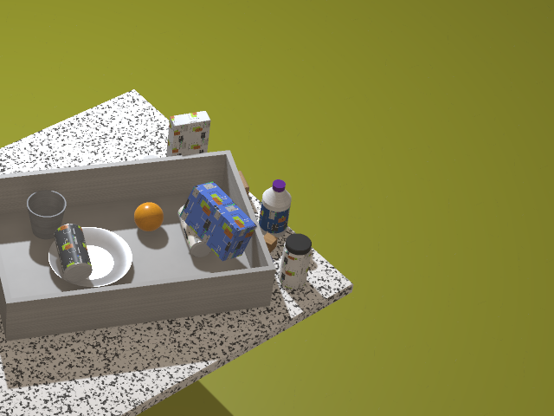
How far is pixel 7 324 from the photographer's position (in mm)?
3644

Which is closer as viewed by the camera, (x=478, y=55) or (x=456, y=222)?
(x=456, y=222)

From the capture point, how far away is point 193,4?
590.7cm

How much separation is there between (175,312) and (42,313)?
11.92 inches

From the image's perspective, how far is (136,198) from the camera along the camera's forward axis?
4.040 m

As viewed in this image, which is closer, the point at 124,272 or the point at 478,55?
the point at 124,272

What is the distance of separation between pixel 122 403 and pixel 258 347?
1225 mm

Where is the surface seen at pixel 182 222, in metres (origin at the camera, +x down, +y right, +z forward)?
(0.033, -0.222, 3.955)

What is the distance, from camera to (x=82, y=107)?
5448mm

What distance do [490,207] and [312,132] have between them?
628 mm

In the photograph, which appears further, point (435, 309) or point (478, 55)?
point (478, 55)

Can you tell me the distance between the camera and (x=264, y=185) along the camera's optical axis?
5278 millimetres

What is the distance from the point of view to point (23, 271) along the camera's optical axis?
3831 millimetres

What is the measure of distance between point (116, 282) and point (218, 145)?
1.602 meters

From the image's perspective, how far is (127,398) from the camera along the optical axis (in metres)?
3.603

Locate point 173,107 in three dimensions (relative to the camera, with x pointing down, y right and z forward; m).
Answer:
(-0.328, -0.336, 5.499)

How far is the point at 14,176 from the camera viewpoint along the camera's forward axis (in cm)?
388.3

